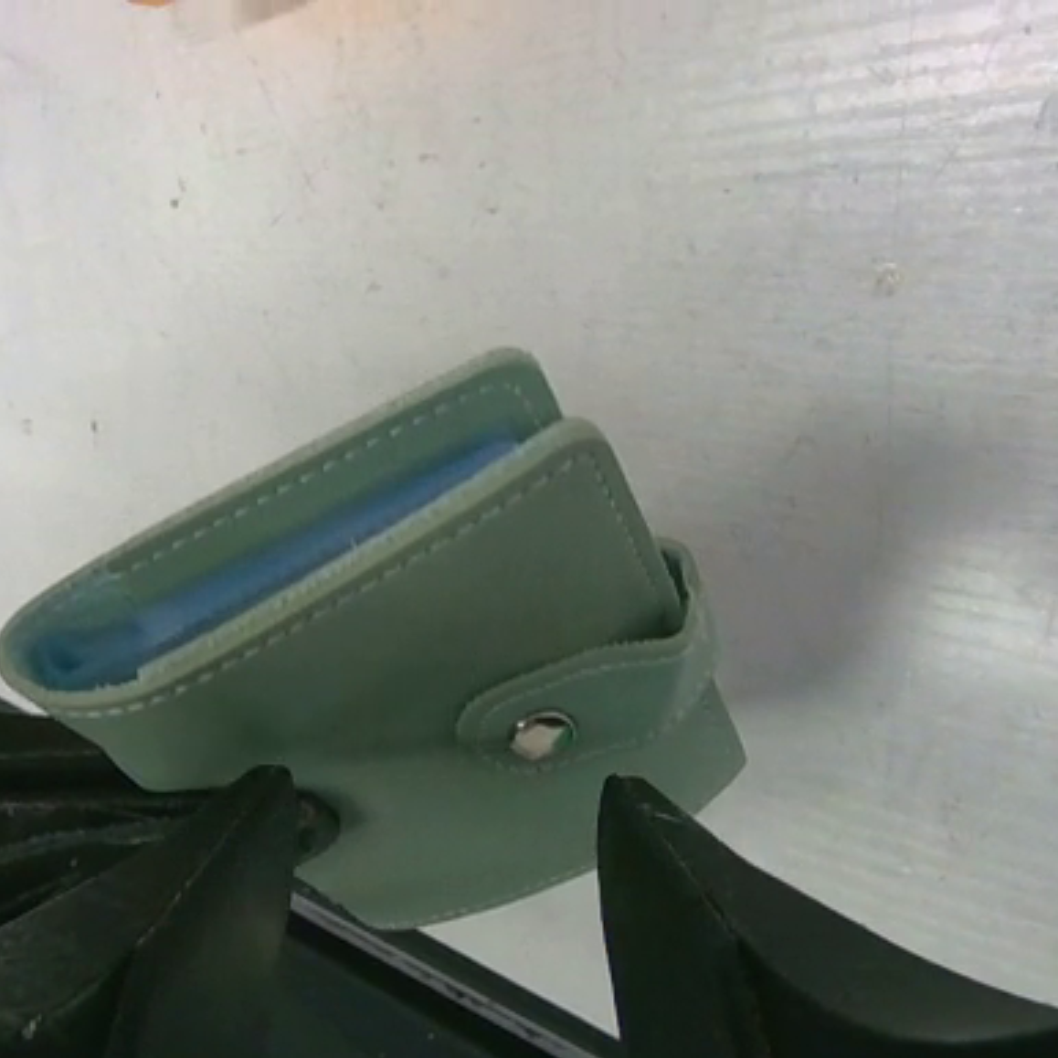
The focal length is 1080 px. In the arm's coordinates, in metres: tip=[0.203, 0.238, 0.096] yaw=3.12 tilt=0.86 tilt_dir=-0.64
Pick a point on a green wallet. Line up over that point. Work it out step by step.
Green wallet: pixel (437, 618)
Going straight down, the gripper lands at: (499, 761)
Error right in the picture ≈ 0.005 m (measured parallel to the ground, though from here the point appears left of the landing spot)
Error up in the picture ≈ 0.029 m
Picture right, in the arm's axes = (cos(yaw), sin(yaw)) = (cos(3.12), sin(3.12)) = (-1.000, 0.022)
Picture up, in the arm's axes = (-sin(yaw), cos(yaw)) = (-0.022, -1.000)
Move = error right × picture right + error up × picture up = 0.005 × (-1.000, 0.022) + 0.029 × (-0.022, -1.000) = (-0.006, -0.029) m
Target = tip + move = (0.203, 0.238) + (-0.006, -0.029) = (0.197, 0.209) m
Length of the move = √((-0.006)² + (-0.029)²) = 0.030 m
Lined up before the move (within 0.02 m)? 0.030 ≥ 0.02, so no
